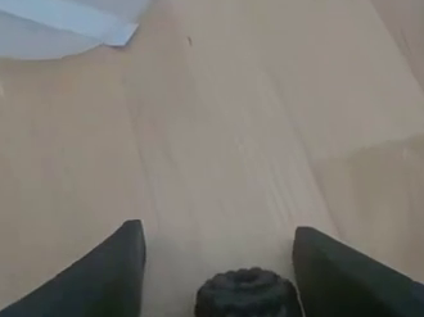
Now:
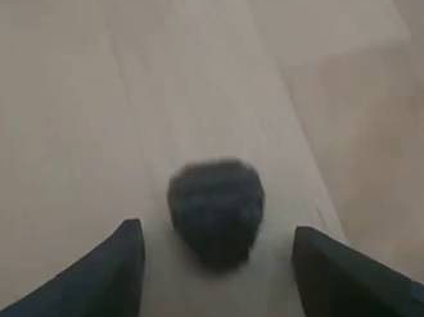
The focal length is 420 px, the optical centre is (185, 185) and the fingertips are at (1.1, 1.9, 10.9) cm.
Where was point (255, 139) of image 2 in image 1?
[280, 223]
